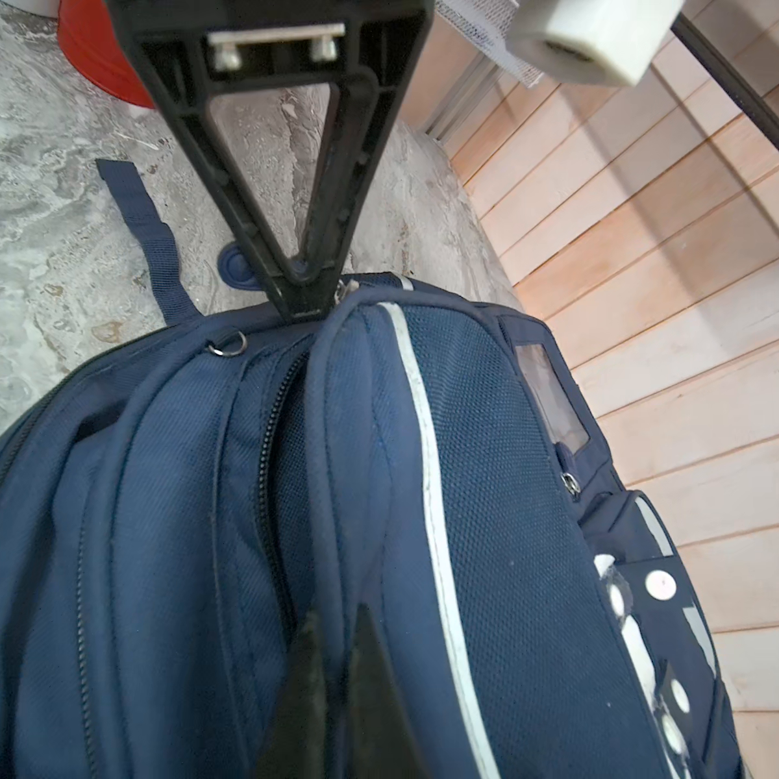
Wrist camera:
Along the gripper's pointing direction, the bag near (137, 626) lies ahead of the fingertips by 0.2 inches.
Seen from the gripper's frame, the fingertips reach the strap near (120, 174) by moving 5.4 inches to the left, 2.8 inches up and 10.3 inches forward.
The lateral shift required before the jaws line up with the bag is 1.7 inches to the left.
